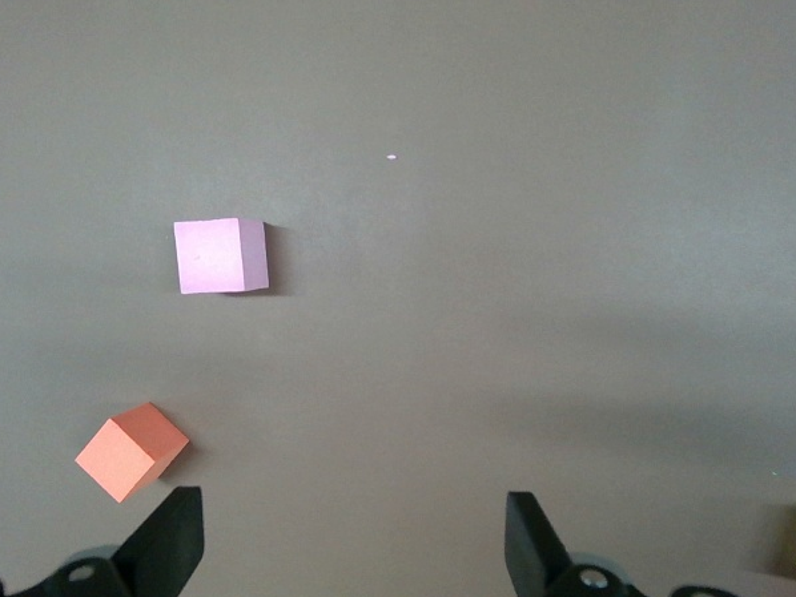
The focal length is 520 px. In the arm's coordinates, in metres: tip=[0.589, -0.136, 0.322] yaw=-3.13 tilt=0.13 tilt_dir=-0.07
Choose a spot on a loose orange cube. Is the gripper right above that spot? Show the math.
Loose orange cube: at (132, 452)
Where the gripper would land: (423, 362)
Error right in the image ≈ -0.266 m
Error up in the image ≈ -0.077 m
Image right, in the arm's axes = (cos(yaw), sin(yaw)) = (cos(-3.13), sin(-3.13)) = (-1.000, -0.012)
Image up, in the arm's axes = (-sin(yaw), cos(yaw)) = (0.012, -1.000)
Move = error right · image right + error up · image up = -0.266 · (-1.000, -0.012) + (-0.077) · (0.012, -1.000) = (0.265, 0.080) m
Target = tip + move = (0.589, -0.136) + (0.265, 0.080) = (0.854, -0.056) m
Distance to move = √(0.265² + 0.080²) = 0.277 m
Lined up (within 0.02 m)? 0.277 ≥ 0.02, so no
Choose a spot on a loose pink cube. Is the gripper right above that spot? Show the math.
Loose pink cube: at (221, 255)
Where the gripper would land: (423, 362)
Error right in the image ≈ -0.168 m
Error up in the image ≈ 0.101 m
Image right, in the arm's axes = (cos(yaw), sin(yaw)) = (cos(-3.13), sin(-3.13)) = (-1.000, -0.012)
Image up, in the arm's axes = (-sin(yaw), cos(yaw)) = (0.012, -1.000)
Move = error right · image right + error up · image up = -0.168 · (-1.000, -0.012) + 0.101 · (0.012, -1.000) = (0.169, -0.099) m
Target = tip + move = (0.589, -0.136) + (0.169, -0.099) = (0.758, -0.235) m
Distance to move = √(0.169² + (-0.099)²) = 0.196 m
Lined up (within 0.02 m)? 0.196 ≥ 0.02, so no
